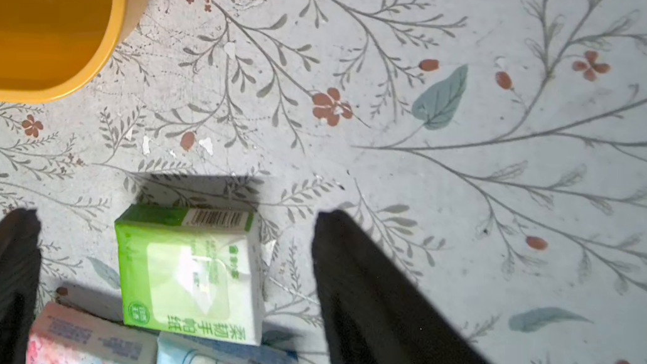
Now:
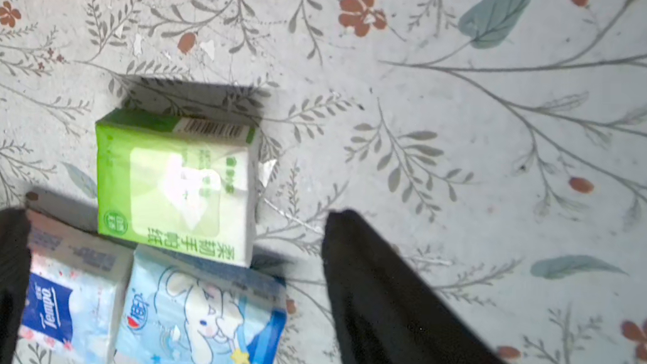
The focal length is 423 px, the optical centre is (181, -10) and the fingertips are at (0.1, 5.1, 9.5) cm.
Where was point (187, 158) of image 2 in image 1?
[195, 249]
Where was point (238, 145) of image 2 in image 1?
[238, 234]
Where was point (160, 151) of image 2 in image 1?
[172, 244]
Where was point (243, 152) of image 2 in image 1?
[242, 239]
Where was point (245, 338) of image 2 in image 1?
out of view
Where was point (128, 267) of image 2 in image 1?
[154, 355]
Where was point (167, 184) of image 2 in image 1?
[181, 274]
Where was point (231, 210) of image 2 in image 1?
[238, 293]
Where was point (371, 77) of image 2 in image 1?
[346, 160]
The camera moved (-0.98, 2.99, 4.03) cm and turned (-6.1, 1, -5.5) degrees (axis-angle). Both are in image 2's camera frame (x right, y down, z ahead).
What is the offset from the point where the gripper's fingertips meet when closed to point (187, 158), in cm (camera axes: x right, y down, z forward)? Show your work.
In image 1: (195, 249)
Lens distortion: small, but non-square pixels can throw off triangulation
Depth by eye ≈ 18.4 cm
Right of the camera ≈ 0.3 cm
Down from the camera ≈ 6.8 cm
From the fingertips = (right, down, depth) − fingertips = (0.3, 6.8, 18.4) − (0.1, 5.1, 9.5) = (0.2, 1.7, 8.9) cm
Between the fingers? no
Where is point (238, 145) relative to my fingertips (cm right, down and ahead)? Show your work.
In image 1: (238, 234)
Lens distortion: small, but non-square pixels can throw off triangulation
Depth by eye ≈ 18.0 cm
Right of the camera ≈ 2.4 cm
Down from the camera ≈ 6.2 cm
From the fingertips = (right, down, depth) − fingertips = (2.4, 6.2, 18.0) − (0.1, 5.1, 9.5) = (2.3, 1.1, 8.5) cm
Between the fingers? no
